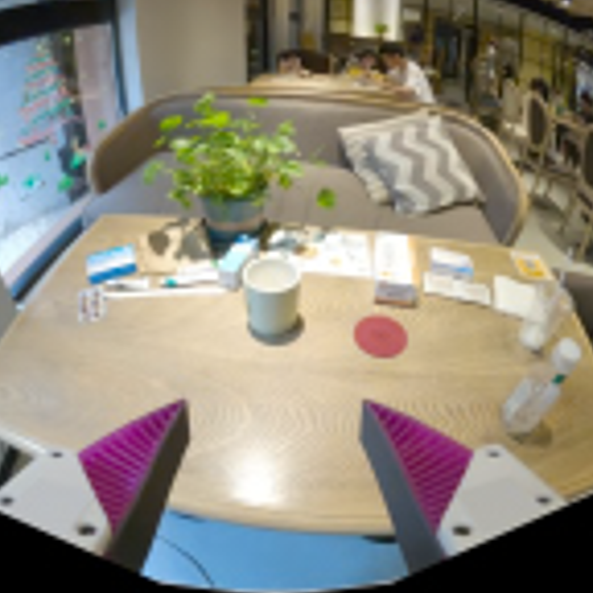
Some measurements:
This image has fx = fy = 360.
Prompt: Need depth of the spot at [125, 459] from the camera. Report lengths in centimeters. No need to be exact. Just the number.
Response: 10

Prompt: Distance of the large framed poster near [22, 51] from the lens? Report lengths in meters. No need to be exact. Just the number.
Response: 0.80

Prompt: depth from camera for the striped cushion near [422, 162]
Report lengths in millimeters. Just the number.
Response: 1289

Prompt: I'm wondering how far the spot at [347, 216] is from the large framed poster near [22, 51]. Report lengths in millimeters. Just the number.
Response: 1461

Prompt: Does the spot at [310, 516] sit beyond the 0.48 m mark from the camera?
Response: No.

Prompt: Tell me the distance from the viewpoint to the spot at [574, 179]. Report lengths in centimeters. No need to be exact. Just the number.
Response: 221

